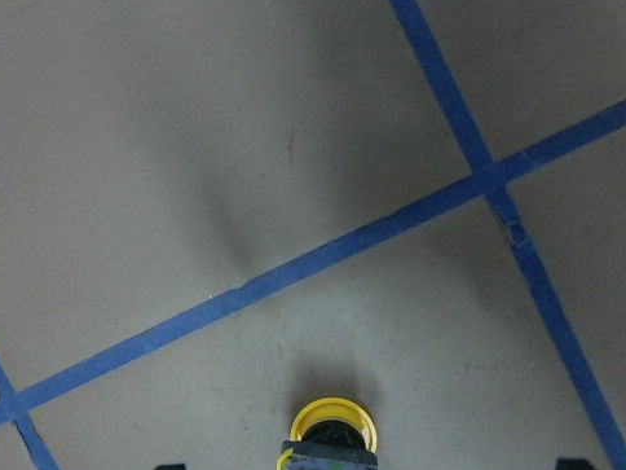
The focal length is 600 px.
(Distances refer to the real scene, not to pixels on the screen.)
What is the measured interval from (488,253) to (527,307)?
0.030 m

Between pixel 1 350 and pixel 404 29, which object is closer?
pixel 404 29

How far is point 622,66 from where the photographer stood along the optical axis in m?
0.251

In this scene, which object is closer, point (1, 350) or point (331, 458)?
point (331, 458)

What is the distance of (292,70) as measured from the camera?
25.8 centimetres

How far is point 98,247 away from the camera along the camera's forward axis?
10.59 inches

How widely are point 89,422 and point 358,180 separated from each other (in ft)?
0.547

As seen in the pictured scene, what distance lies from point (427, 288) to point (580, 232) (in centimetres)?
7.0

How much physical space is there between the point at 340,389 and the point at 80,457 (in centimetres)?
12.7

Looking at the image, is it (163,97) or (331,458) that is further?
(163,97)

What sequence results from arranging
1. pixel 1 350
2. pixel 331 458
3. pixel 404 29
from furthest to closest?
pixel 1 350
pixel 404 29
pixel 331 458

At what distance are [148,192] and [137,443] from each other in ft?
0.382

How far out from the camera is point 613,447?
10.45 inches

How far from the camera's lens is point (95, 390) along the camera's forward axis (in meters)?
0.275

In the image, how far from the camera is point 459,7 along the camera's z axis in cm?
25.2

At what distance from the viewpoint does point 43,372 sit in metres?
0.276

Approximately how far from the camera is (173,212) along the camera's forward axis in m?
0.266

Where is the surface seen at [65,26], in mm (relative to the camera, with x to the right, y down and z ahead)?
(-106, -89, 261)

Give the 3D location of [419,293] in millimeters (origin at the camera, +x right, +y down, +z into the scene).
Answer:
(47, 26, 264)

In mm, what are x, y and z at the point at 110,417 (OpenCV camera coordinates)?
(-94, 85, 276)

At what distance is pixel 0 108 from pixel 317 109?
0.453ft

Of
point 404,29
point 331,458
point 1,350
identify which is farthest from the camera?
point 1,350

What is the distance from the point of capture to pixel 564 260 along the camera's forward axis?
0.259m
